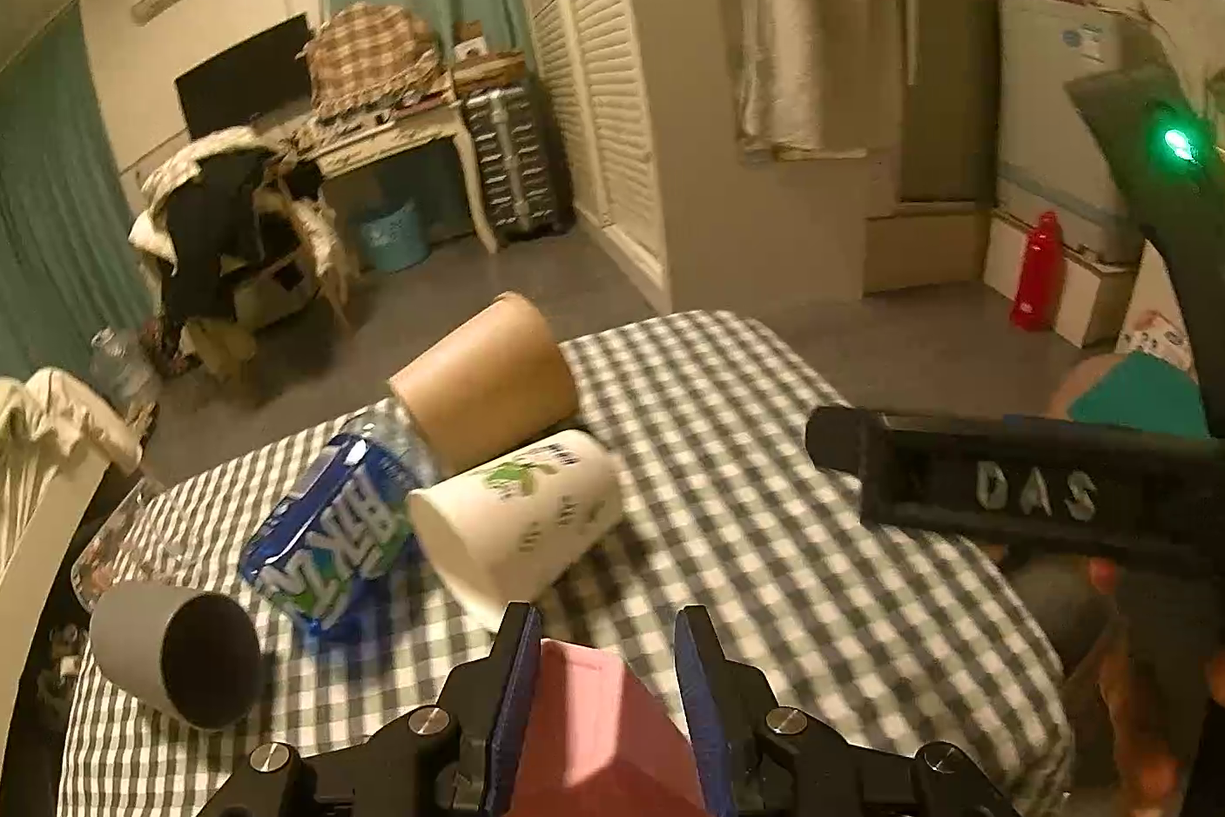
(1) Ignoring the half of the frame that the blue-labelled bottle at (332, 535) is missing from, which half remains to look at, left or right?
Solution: left
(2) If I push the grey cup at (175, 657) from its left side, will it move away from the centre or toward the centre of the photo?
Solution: toward the centre
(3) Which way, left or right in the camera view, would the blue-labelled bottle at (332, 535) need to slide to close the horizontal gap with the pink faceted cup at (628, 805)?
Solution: right
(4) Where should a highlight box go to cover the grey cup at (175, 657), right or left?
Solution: left
